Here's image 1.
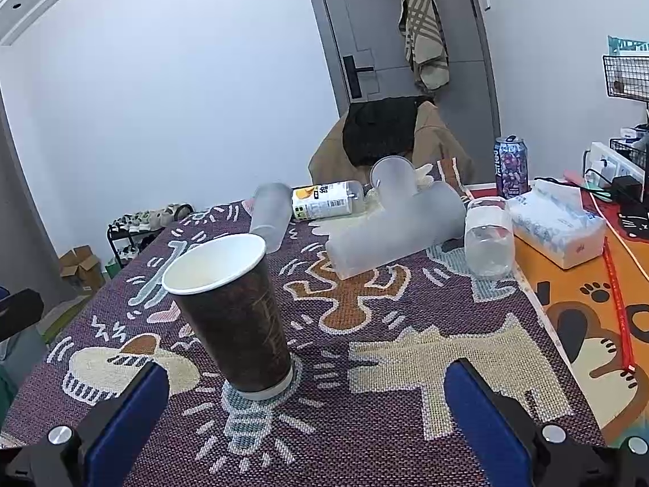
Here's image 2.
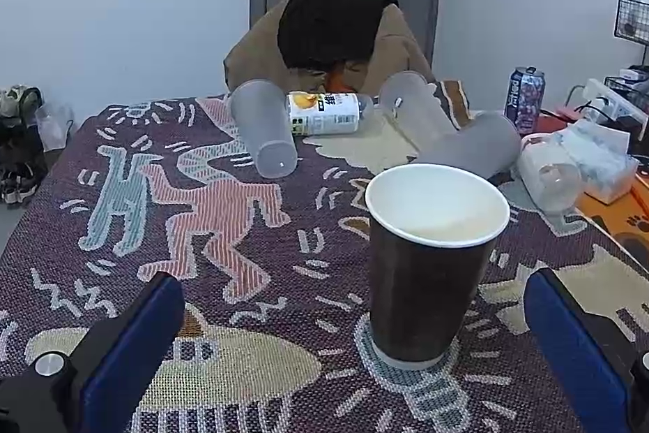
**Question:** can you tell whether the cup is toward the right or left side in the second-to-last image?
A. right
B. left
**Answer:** B.

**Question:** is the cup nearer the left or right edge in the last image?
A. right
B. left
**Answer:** A.

